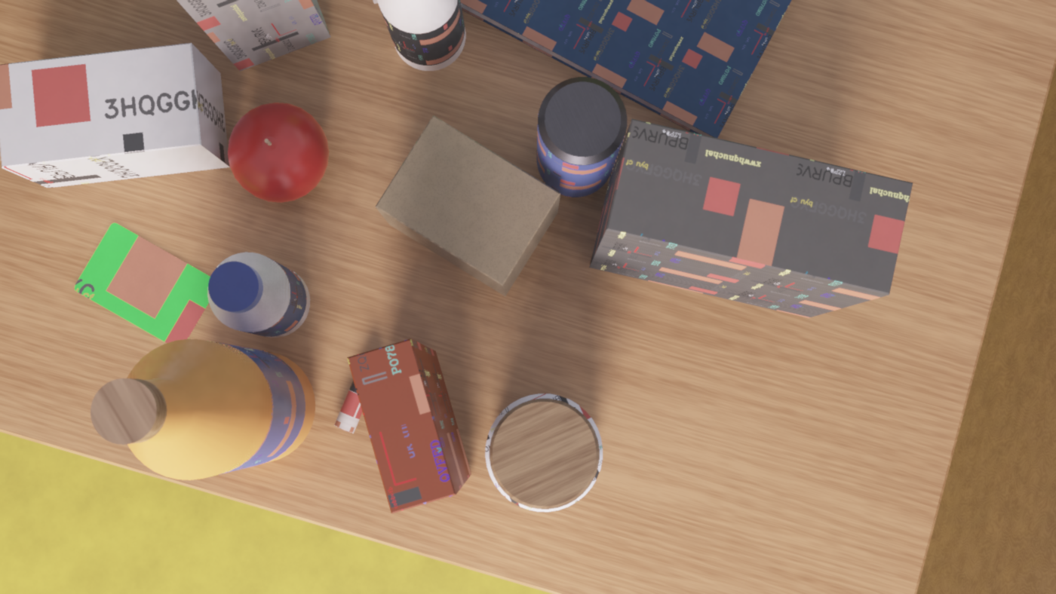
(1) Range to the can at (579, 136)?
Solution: 77.4 cm
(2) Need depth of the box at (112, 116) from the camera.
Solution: 82.9 cm
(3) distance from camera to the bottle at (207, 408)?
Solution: 66.8 cm
